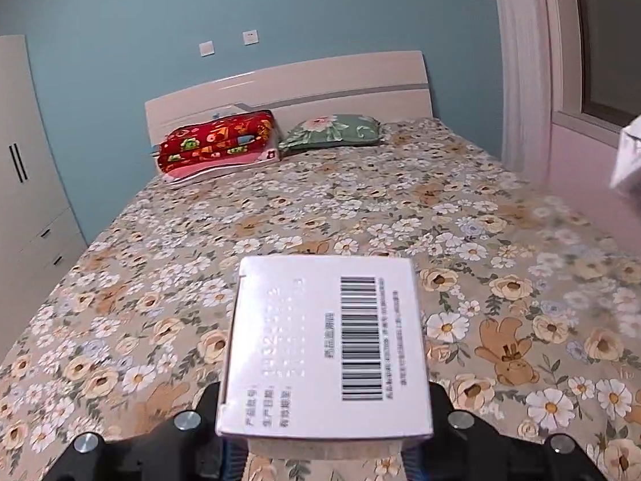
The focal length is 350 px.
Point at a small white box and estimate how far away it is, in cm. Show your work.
Position in the image: (325, 366)
Endpoints: (228, 355), (424, 359)
Size in pixels = √((424 − 228)² + (359 − 355)²) = 196 px
Actual size ≈ 4.1 cm
Depth = focal length × actual size ÷ size in pixels = 350 × 4.1 ÷ 196 = 7.3 cm
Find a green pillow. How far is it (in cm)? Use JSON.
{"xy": [328, 131], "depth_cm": 173.9}
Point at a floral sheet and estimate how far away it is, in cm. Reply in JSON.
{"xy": [547, 330], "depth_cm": 53.8}
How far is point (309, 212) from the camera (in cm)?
114.1
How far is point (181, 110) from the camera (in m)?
1.901
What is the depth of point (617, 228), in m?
1.299
